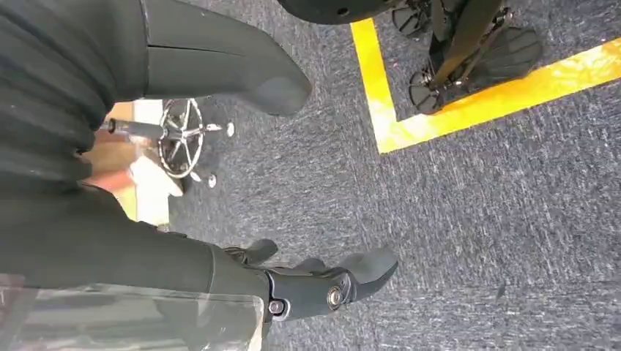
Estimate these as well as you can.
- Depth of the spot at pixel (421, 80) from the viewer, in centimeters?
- 67.8 centimeters from the camera.
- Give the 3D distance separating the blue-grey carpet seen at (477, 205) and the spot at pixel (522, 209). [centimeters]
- Best guess: 7.7 centimeters.
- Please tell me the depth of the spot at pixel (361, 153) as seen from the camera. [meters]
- It's roughly 0.804 meters from the lens.
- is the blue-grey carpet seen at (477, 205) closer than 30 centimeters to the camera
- No
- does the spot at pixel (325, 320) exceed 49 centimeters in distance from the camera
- Yes
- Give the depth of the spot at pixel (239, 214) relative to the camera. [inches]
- Its depth is about 43.0 inches.
